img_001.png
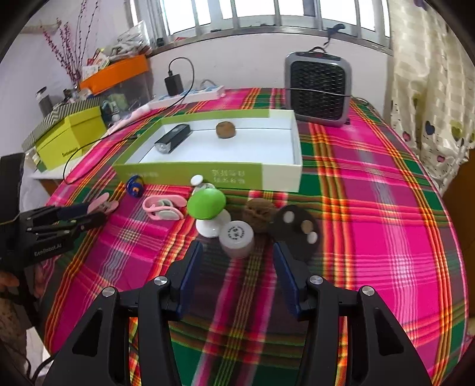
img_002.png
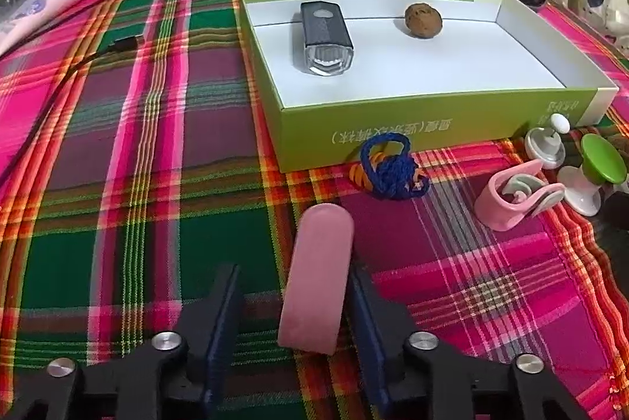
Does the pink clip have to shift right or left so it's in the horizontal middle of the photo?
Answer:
left
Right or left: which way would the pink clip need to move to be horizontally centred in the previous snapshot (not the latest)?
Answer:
right
